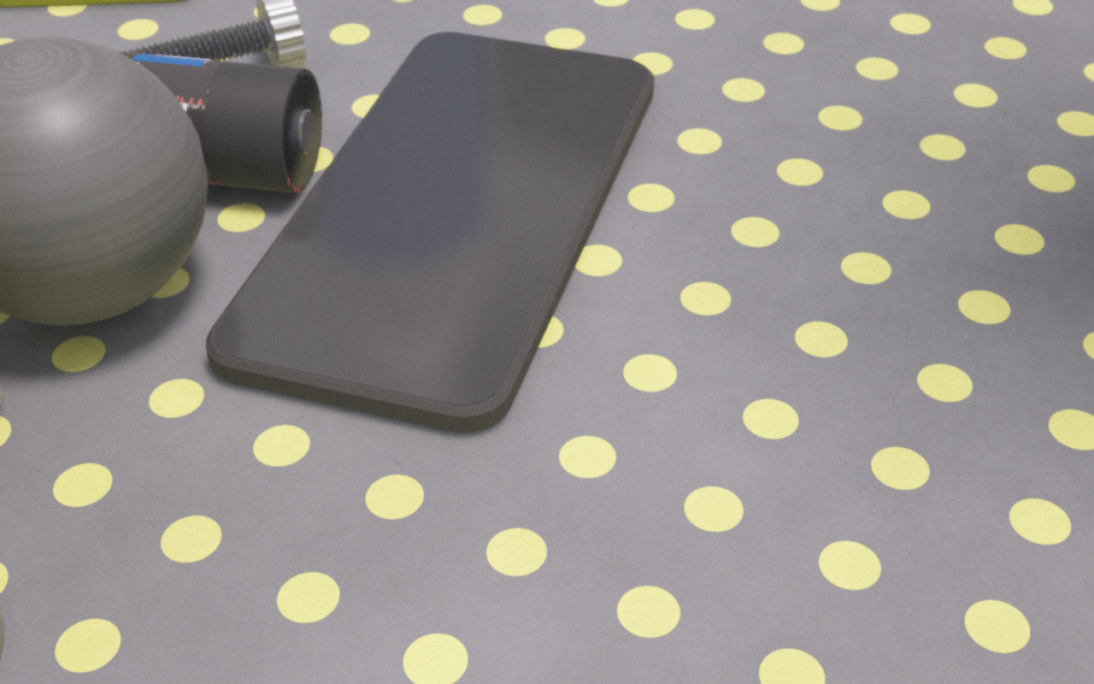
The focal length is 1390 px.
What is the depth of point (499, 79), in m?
0.404
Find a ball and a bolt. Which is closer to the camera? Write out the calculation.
Ball: at (91, 182), depth ≈ 29.8 cm
Bolt: at (245, 39), depth ≈ 41.1 cm
Depths: 29.8 < 41.1
Answer: ball
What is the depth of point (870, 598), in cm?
27.8
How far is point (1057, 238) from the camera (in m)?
0.361
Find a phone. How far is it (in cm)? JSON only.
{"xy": [439, 234], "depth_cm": 35.2}
